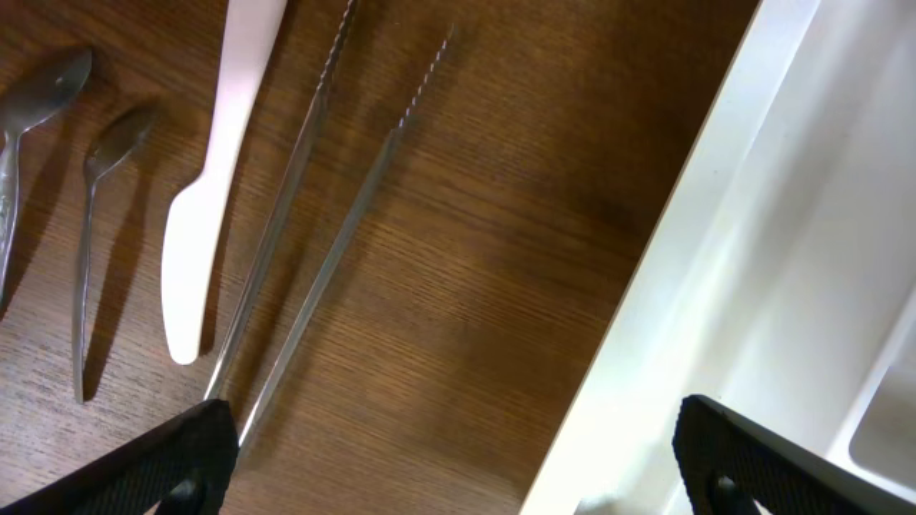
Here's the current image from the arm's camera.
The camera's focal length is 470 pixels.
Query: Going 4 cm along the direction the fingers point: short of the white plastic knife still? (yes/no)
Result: yes
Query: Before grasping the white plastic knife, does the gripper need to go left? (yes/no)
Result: yes
